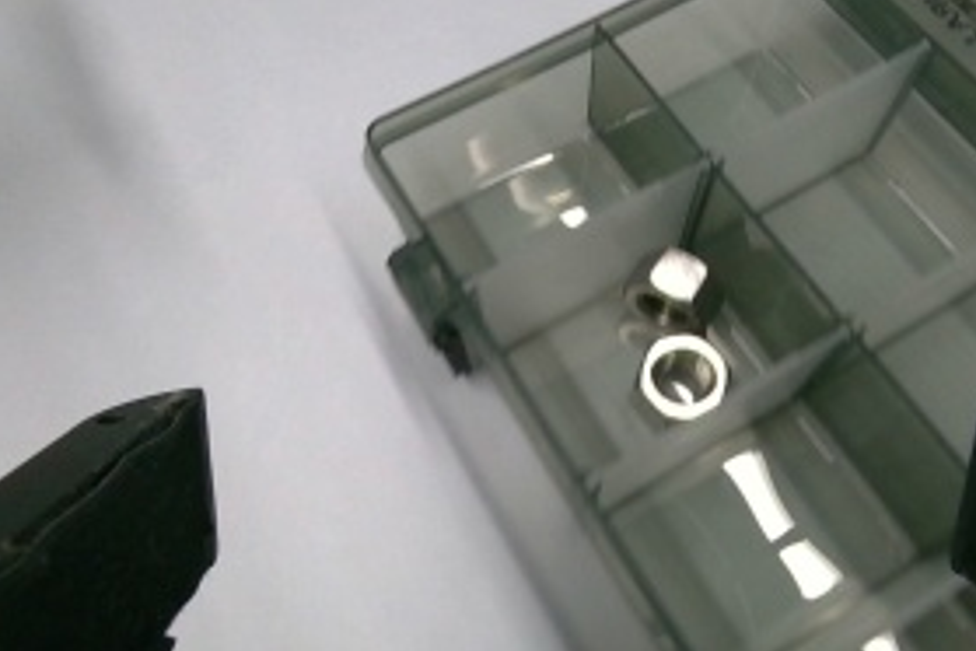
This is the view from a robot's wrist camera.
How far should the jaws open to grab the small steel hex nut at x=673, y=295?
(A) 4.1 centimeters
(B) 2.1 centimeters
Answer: B
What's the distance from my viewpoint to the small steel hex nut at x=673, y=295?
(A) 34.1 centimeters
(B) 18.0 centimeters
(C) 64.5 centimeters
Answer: B
